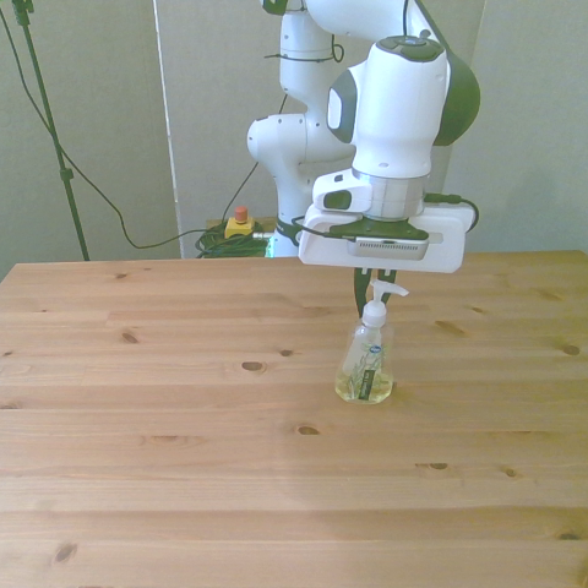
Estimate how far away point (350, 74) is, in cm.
56.6
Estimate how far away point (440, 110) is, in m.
0.501
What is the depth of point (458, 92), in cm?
56.4
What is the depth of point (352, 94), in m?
0.544
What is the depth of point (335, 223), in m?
0.586
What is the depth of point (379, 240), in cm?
58.8
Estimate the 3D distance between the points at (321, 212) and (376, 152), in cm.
9.1
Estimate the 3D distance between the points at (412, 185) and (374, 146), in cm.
6.0
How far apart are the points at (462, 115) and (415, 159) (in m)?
0.115
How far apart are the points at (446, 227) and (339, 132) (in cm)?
16.6
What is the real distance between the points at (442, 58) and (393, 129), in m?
0.080
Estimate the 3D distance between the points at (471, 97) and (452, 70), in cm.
4.0
